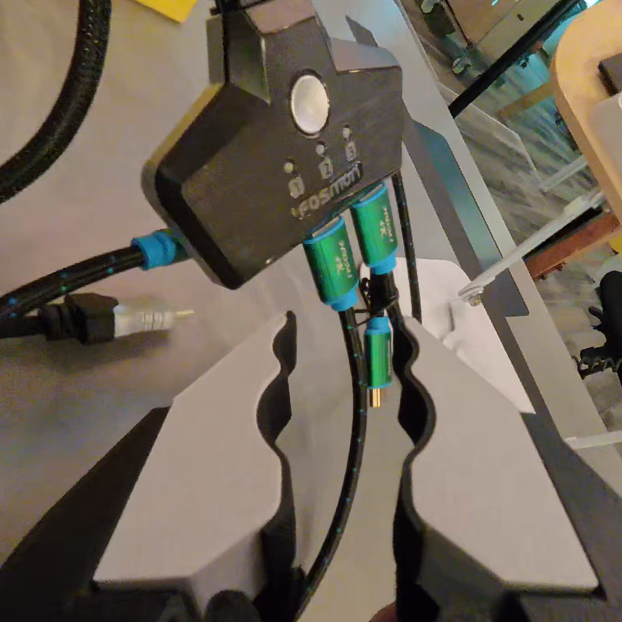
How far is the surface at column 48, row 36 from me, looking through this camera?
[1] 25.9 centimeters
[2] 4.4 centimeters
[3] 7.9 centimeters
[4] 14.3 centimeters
1
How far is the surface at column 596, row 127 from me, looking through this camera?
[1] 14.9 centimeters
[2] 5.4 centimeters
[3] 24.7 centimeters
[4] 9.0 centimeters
3
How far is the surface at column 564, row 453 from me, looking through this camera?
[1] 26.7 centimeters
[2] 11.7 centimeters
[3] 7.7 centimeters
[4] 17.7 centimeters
3
